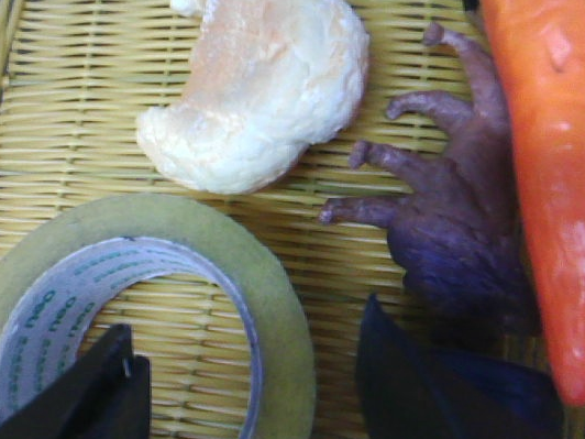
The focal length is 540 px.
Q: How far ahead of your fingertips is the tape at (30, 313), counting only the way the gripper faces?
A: 52 mm
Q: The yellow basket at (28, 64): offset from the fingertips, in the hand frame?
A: Left by 100 mm / up by 47 mm / forward by 156 mm
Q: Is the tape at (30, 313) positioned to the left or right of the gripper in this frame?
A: Left
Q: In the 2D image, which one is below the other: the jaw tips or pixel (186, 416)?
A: Pixel (186, 416)
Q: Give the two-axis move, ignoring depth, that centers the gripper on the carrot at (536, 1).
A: Right by 87 mm / up by 72 mm
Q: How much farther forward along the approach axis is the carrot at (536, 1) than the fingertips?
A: 81 mm
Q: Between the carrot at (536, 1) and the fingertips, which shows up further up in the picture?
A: The carrot at (536, 1)
